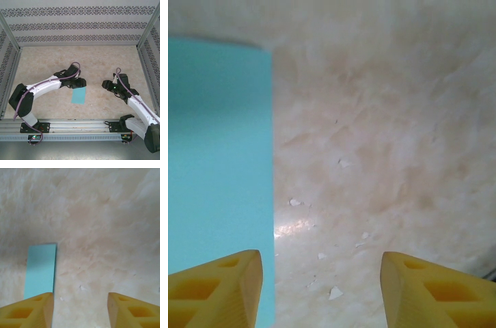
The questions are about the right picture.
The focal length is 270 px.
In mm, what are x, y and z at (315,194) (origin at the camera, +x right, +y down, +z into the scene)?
(-13, 24, 209)

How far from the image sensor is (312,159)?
0.202 meters

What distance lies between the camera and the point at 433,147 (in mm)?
283

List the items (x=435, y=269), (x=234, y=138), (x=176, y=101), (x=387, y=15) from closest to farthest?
(x=435, y=269) < (x=176, y=101) < (x=234, y=138) < (x=387, y=15)

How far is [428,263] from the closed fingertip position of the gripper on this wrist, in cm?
3.5

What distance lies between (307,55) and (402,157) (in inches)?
5.08

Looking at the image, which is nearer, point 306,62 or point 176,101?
point 176,101

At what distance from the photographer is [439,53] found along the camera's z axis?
266mm

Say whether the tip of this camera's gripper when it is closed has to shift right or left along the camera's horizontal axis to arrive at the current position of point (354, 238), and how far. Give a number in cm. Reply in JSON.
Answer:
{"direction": "right", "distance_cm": 2.3}

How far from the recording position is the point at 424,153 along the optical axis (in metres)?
0.276

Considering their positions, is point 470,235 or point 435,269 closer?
point 435,269

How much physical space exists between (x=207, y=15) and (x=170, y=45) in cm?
2.8

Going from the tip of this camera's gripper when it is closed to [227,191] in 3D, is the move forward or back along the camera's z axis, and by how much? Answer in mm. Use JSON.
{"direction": "forward", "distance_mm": 77}

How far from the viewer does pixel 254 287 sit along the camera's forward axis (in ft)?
0.276

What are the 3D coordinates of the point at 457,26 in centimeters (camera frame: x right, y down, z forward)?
(12.7, -13.9, 27.6)

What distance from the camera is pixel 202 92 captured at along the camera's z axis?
154 mm

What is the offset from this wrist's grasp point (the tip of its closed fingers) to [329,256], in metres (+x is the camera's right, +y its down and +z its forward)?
(0.002, 0.042, 0.132)

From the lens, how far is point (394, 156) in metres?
0.252

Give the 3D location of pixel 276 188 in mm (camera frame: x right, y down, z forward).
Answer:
(-40, 17, 190)

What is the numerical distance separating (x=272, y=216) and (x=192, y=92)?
96 mm

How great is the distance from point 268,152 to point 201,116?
0.048 meters

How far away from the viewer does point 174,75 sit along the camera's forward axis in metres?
0.145

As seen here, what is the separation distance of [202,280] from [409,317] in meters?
0.054

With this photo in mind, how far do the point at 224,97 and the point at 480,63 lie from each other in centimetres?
28.4

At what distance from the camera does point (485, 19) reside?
0.988 feet

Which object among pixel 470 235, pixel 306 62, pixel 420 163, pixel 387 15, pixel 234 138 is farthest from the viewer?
pixel 470 235

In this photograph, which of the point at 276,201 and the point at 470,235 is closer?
the point at 276,201
